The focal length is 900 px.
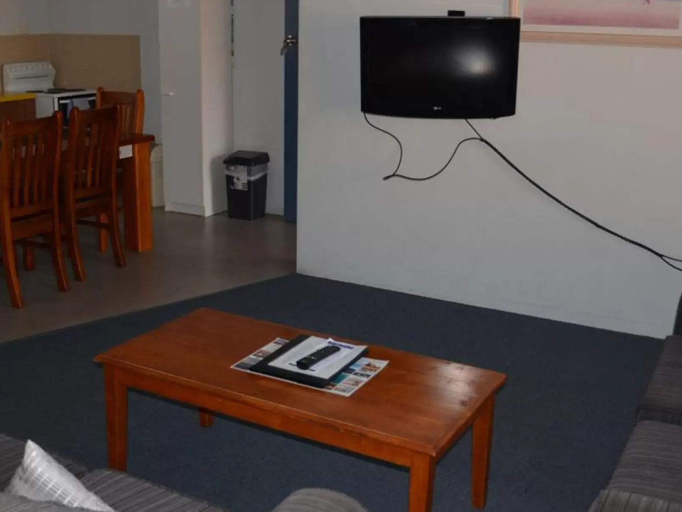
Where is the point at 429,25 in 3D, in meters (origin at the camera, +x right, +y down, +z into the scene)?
(0.41, -1.08, 4.24)

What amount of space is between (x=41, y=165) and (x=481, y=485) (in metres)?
2.95

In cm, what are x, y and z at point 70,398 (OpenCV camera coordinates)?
(-108, 57, 357)

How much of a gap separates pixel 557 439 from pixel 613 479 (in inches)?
42.6

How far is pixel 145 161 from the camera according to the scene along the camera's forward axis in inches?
218

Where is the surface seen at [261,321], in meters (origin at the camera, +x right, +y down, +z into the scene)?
(-0.30, 0.24, 3.35)

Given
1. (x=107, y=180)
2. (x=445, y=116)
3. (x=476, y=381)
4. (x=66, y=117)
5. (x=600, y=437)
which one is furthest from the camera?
(x=66, y=117)

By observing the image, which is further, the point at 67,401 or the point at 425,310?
the point at 425,310

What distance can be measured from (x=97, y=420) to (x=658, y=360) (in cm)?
203

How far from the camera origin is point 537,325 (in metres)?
4.52

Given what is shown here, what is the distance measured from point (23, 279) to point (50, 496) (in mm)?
3806

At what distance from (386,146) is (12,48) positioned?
3923mm

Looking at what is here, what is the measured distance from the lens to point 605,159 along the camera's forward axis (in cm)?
432

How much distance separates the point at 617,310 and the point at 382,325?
115cm

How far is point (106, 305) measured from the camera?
4.66 metres

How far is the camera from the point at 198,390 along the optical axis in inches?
104

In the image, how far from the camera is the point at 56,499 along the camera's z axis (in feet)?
4.99

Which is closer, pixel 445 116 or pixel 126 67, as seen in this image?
pixel 445 116

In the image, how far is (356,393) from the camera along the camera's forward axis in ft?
8.56

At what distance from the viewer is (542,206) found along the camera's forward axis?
177 inches

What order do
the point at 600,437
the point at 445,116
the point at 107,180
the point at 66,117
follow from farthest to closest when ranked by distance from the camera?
the point at 66,117
the point at 107,180
the point at 445,116
the point at 600,437

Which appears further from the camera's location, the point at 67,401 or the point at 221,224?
the point at 221,224

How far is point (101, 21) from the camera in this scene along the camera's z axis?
718 cm
